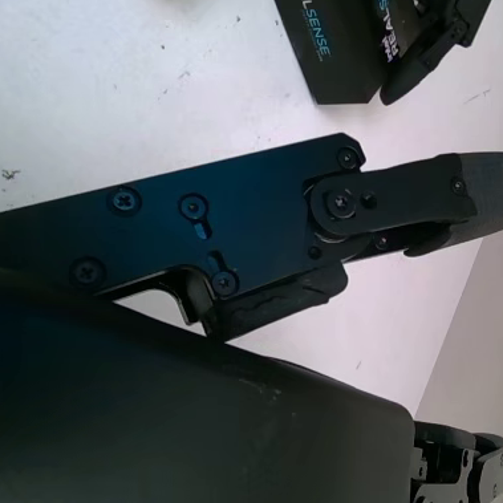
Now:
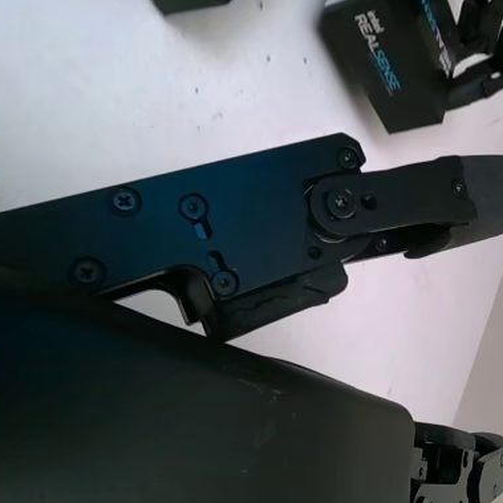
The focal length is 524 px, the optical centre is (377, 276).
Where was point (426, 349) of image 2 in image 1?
[398, 323]
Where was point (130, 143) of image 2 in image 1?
[92, 96]
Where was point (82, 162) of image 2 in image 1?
[42, 111]
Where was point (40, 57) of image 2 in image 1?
out of view
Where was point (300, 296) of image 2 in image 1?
on the gripper
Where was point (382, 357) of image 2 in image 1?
[352, 328]
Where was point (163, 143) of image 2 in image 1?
[127, 98]
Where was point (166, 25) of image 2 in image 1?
out of view
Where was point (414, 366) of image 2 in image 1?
[385, 339]
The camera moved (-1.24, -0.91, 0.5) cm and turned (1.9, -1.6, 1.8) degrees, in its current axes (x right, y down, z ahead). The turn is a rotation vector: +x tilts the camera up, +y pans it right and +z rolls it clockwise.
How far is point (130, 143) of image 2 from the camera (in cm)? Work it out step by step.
Same point in image 1: (92, 96)
Lens distortion: small
Without the rotation = (92, 96) rotated by (-1.9, 1.6, -1.8) degrees = (108, 126)
Shift in x = 108 - 130 = -22 px
Pixels from centre = 108 - 377 = -269 px
Depth = (focal length × move right - pixels from centre × move ahead) / shift = (524 × (-1.24) - (-269) × 0.5) / (-22) = (-649.76 - (-134.5)) / (-22) = -515.26 / (-22) = 23.4 cm
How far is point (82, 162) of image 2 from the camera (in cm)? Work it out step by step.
Same point in image 1: (42, 111)
Lens distortion: too large to triangulate
Depth ≈ 20.9 cm
